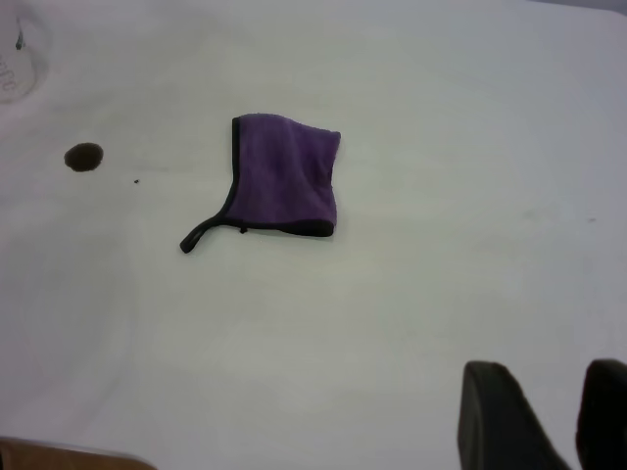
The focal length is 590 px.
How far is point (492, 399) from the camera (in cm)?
10.5
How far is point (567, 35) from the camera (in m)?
0.702
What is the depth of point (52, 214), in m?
0.550
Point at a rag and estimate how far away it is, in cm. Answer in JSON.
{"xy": [285, 176], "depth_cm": 56.9}
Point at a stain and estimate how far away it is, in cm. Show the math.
Position in the image: (83, 158)
Edge pixels: (64, 157), (103, 157)
Span in the image = 103 − 64 = 39 px
True span ≈ 3.7 cm
Distance from the camera = focal length × true span ÷ span in the image = 590 × 3.7 ÷ 39 = 56.0 cm
